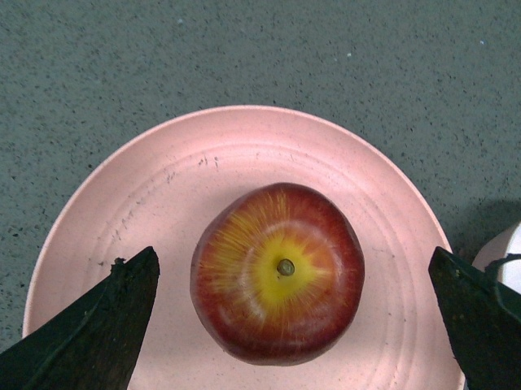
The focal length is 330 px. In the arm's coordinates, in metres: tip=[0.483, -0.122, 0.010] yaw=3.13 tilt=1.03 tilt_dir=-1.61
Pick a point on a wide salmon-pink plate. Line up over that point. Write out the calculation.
Wide salmon-pink plate: pixel (156, 192)
Where the gripper would land: (282, 278)
Error right in the image ≈ -0.068 m
Error up in the image ≈ 0.065 m
Image right, in the arm's axes = (cos(yaw), sin(yaw)) = (cos(3.13), sin(3.13)) = (-1.000, 0.012)
Image up, in the arm's axes = (-sin(yaw), cos(yaw)) = (-0.012, -1.000)
Move = error right · image right + error up · image up = -0.068 · (-1.000, 0.012) + 0.065 · (-0.012, -1.000) = (0.067, -0.066) m
Goal = tip + move = (0.483, -0.122) + (0.067, -0.066) = (0.550, -0.188) m
Length of the move = √(0.067² + (-0.066)²) = 0.094 m
Lined up already (within 0.02 m)? 0.094 ≥ 0.02, so no
